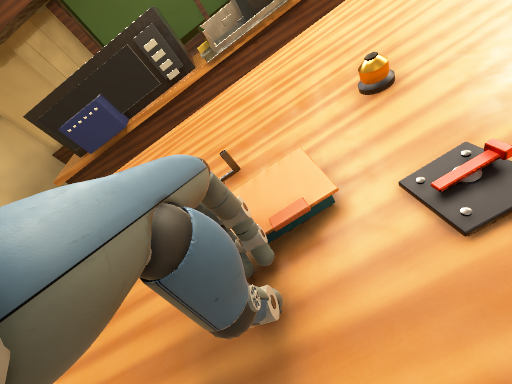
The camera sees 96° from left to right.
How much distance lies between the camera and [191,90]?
1.374 m

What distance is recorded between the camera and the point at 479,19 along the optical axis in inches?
14.27

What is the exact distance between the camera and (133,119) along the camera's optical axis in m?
1.363

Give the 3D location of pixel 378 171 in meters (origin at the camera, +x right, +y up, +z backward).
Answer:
(0.152, 0.025, -0.286)

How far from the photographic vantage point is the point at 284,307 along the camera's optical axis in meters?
0.243

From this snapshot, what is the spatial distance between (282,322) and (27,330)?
0.716 feet

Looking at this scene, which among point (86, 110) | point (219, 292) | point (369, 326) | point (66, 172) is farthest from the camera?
point (66, 172)

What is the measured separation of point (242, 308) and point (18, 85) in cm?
286.2

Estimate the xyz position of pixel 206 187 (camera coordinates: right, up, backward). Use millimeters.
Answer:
(-38, 3, -175)

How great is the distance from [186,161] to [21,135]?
9.487 ft

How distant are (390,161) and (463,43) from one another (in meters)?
0.245

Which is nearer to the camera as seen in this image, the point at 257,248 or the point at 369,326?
the point at 369,326

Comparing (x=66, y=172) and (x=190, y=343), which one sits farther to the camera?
(x=66, y=172)

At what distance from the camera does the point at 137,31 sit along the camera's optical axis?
1.190m

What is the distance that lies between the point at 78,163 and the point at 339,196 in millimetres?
1662

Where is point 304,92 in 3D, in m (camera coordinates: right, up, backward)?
(0.106, 0.218, -0.506)

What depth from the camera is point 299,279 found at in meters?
0.253

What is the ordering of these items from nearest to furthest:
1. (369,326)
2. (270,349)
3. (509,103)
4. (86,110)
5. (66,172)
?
1. (369,326)
2. (270,349)
3. (509,103)
4. (86,110)
5. (66,172)

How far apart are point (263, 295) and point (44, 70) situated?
8.728 ft

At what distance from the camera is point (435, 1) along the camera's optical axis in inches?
18.14

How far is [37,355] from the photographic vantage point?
0.203ft

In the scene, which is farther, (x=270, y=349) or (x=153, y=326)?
(x=153, y=326)

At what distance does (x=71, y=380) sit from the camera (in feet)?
1.096
